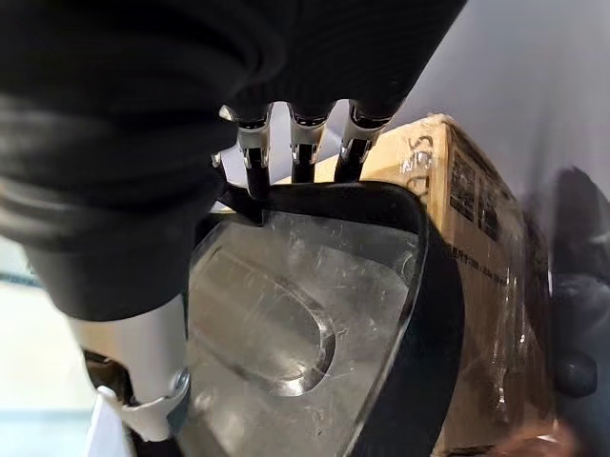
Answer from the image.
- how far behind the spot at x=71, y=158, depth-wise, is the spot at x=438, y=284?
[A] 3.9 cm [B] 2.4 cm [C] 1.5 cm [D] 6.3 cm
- [A] 3.9 cm
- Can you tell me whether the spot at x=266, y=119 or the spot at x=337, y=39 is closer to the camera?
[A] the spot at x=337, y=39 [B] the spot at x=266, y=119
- [A] the spot at x=337, y=39
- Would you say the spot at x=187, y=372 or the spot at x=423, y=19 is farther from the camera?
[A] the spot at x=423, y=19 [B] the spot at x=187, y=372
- [B] the spot at x=187, y=372
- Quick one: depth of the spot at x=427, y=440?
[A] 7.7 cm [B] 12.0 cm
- [A] 7.7 cm
